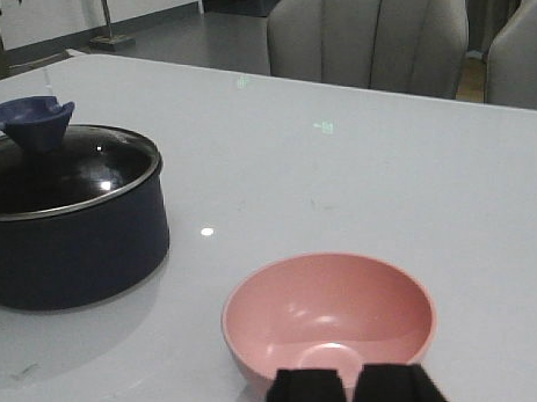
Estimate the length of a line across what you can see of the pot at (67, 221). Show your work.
Real size ≈ 13.5 cm
Edge pixels: (58, 146), (74, 306)
Size in pixels = √((74 − 58)² + (306 − 146)²) = 161 px
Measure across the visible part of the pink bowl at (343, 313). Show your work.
Real size ≈ 13.3 cm
Edge pixels: (222, 322), (434, 325)
Size in pixels = √((434 − 222)² + (325 − 322)²) = 212 px
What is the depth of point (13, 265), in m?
0.420
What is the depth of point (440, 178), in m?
0.662
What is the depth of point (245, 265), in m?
0.507
